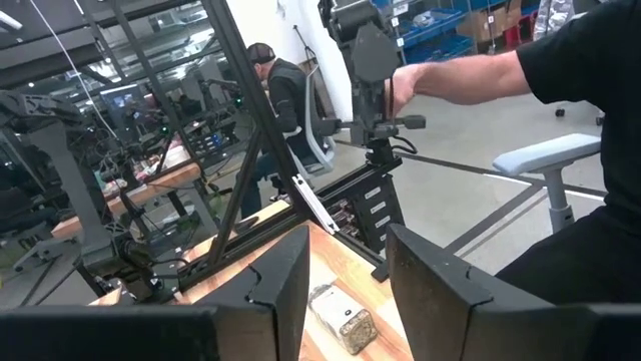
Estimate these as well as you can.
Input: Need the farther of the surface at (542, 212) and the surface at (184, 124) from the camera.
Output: surface at (184, 124)
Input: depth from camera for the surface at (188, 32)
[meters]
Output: 4.25
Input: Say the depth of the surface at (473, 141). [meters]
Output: 2.89
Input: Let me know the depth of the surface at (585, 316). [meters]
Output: 0.04
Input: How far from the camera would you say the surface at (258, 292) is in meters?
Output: 0.06
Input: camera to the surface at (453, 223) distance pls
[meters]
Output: 1.96
